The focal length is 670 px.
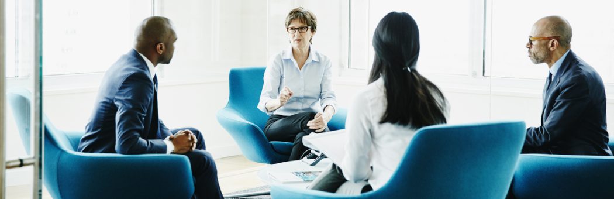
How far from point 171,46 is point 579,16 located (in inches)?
113

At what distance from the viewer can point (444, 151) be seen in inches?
86.7

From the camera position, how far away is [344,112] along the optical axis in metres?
4.49

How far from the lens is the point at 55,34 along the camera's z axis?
4.73 metres

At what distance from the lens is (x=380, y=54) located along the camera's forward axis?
2426mm

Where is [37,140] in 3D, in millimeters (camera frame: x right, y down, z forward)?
(-676, 103, 1674)

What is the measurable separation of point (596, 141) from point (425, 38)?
2.35 meters

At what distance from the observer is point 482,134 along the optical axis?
2.23 meters

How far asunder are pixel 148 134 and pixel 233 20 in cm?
284

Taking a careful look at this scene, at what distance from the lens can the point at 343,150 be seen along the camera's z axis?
260 centimetres

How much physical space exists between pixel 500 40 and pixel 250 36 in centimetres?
220

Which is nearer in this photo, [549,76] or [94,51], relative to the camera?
[549,76]

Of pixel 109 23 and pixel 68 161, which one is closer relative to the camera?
pixel 68 161

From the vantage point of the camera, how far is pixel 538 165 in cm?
309

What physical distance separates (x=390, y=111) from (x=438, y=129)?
0.23 m

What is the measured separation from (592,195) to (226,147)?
11.7 feet

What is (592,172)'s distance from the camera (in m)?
3.02

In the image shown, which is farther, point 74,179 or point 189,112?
point 189,112

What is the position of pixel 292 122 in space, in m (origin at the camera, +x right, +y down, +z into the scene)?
(-0.09, 0.14, 4.15)

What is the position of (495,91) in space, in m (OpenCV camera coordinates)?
(1.37, -0.06, 4.87)

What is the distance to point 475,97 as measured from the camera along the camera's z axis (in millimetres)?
5051

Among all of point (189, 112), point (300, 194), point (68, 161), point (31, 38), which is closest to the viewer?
point (31, 38)

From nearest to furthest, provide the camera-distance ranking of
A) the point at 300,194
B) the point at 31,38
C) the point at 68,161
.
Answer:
the point at 31,38 < the point at 300,194 < the point at 68,161
